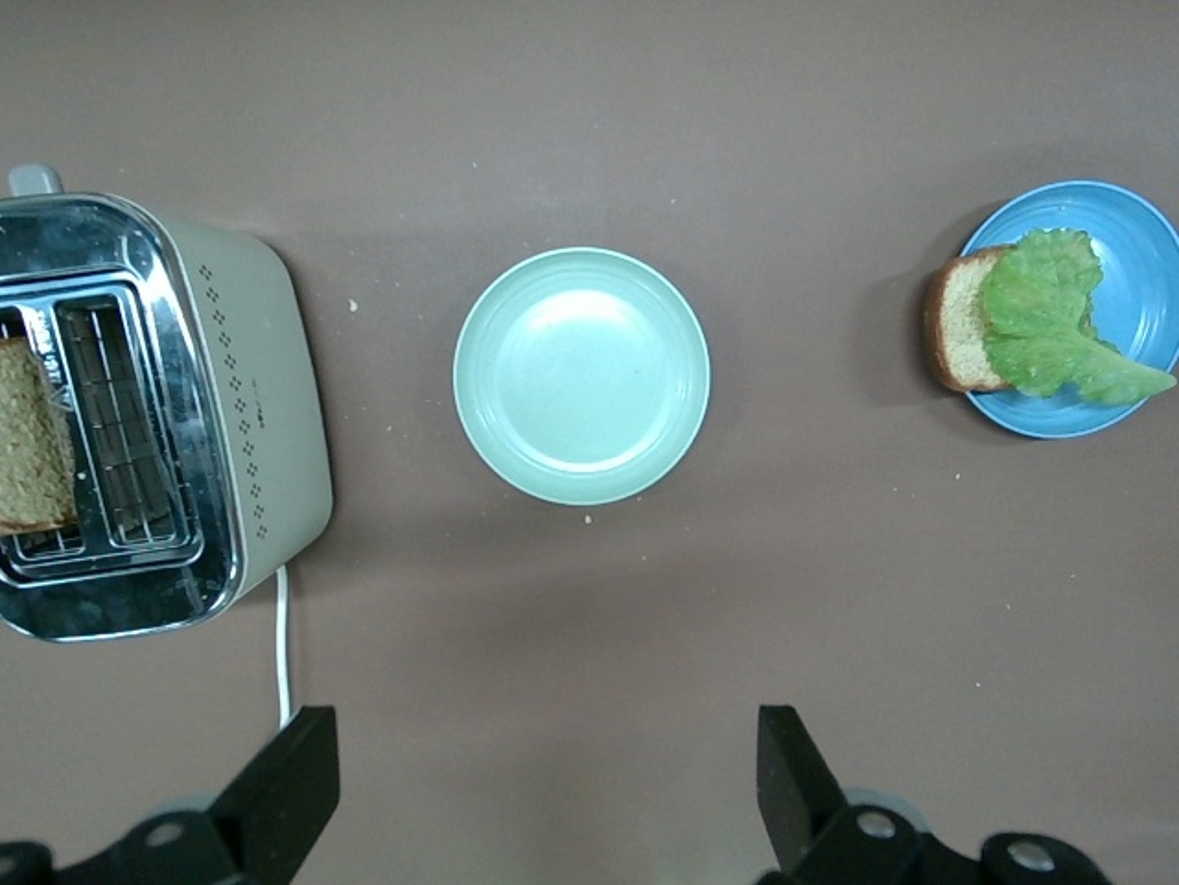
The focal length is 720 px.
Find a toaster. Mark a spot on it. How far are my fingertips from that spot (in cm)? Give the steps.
Where the fingertips would meet: pixel (550, 720), depth ≈ 16.4 cm
Toaster: pixel (161, 323), depth ≈ 38.4 cm
Ahead = object depth - fingertip depth = 38.4 - 16.4 = 22.0 cm
Right of the fingertips ≈ -22.5 cm
Down from the fingertips ≈ -13.1 cm
Distance = √(ahead² + right² + down²) = √(22.0² + (-22.5)² + (-13.1)²) = 34.1 cm
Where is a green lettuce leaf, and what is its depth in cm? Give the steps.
Pixel: (1041, 342)
Edge pixels: (1009, 249), (1101, 402)
Size in pixels = √((1101 - 1009)² + (402 - 249)²) = 179 px
Physical size ≈ 14.1 cm
Depth = focal length × physical size / size in pixels = 720 × 14.1 / 179 = 56.7 cm
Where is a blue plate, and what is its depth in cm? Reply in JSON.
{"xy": [1135, 244], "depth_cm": 56.2}
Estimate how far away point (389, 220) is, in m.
0.55
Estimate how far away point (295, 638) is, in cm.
60.7
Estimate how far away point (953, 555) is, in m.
0.61
